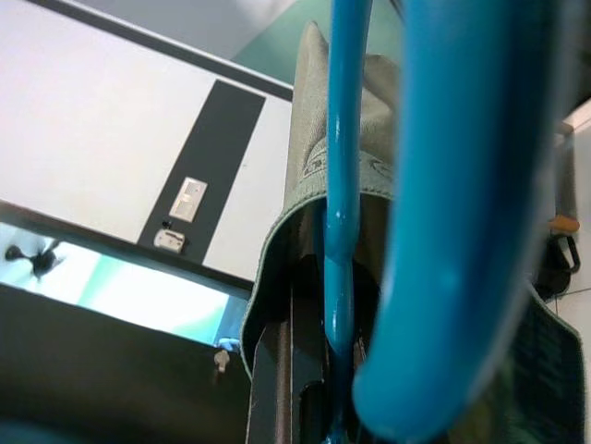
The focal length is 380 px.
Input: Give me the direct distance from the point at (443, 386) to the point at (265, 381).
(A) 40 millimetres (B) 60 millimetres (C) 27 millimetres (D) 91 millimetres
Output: A
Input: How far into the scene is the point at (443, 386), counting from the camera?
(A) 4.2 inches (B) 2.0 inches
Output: B
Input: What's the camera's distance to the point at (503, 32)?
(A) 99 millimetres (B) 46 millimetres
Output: B
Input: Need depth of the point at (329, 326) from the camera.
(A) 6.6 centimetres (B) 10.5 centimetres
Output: A
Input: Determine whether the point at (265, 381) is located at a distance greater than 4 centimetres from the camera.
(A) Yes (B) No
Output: A
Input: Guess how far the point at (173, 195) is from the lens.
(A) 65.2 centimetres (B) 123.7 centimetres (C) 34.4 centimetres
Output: B
